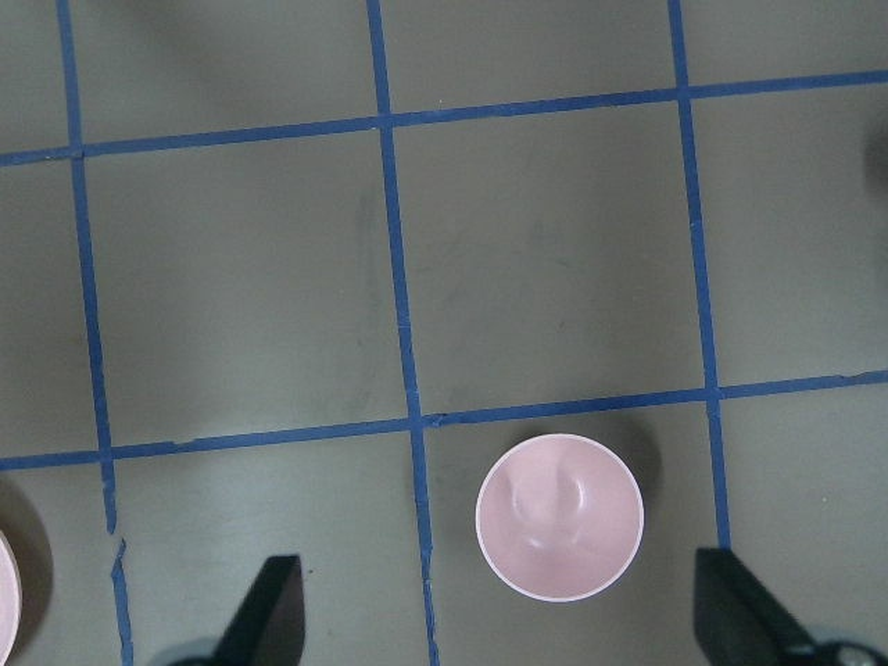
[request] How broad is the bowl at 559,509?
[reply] The width across the bowl at 559,509 works out to 119 mm.
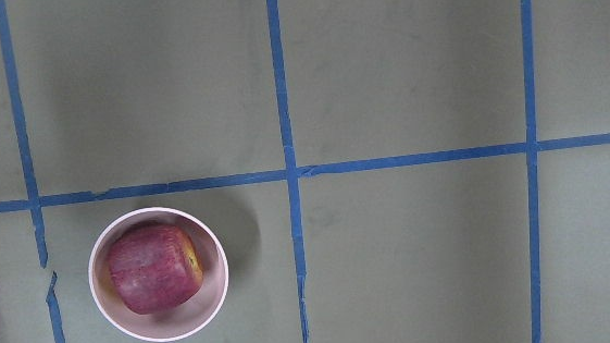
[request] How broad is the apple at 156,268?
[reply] The width across the apple at 156,268 works out to 73 mm.
